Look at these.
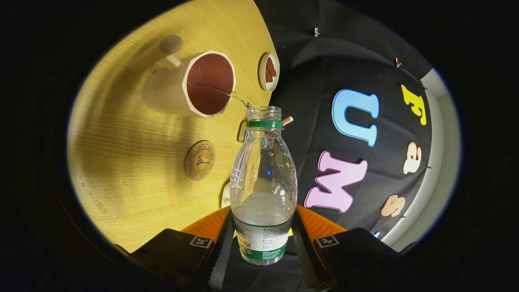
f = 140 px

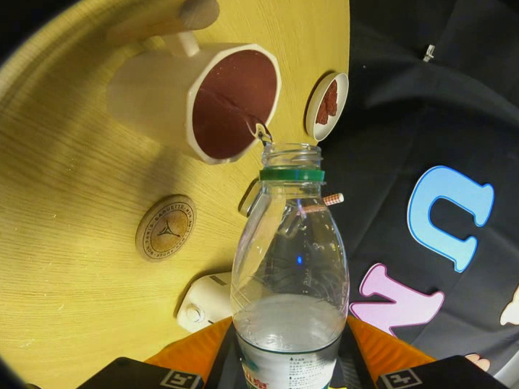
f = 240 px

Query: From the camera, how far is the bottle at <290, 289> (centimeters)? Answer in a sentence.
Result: The bottle at <290, 289> lies at roughly 9.4 centimeters from the camera.
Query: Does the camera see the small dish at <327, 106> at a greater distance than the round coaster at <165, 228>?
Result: Yes.
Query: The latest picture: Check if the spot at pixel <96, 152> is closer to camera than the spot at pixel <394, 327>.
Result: Yes.
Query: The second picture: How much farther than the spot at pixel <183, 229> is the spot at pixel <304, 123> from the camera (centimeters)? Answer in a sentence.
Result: Relative to the spot at pixel <183, 229>, the spot at pixel <304, 123> is further back by 24.0 centimeters.
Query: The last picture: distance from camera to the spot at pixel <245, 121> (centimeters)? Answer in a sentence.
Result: The camera is separated from the spot at pixel <245, 121> by 15.8 centimeters.
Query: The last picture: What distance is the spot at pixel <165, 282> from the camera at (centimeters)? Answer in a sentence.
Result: The spot at pixel <165, 282> appears at a camera distance of 28.4 centimeters.
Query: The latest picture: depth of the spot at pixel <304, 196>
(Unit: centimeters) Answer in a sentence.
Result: Measured from the camera, the spot at pixel <304, 196> is 10.5 centimeters away.
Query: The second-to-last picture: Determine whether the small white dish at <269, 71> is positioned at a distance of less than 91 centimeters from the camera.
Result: Yes.
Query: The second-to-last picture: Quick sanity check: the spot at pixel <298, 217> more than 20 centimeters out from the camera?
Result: No.
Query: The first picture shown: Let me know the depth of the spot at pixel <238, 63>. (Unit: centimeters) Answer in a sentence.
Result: From the lens, the spot at pixel <238, 63> is about 33.8 centimeters away.
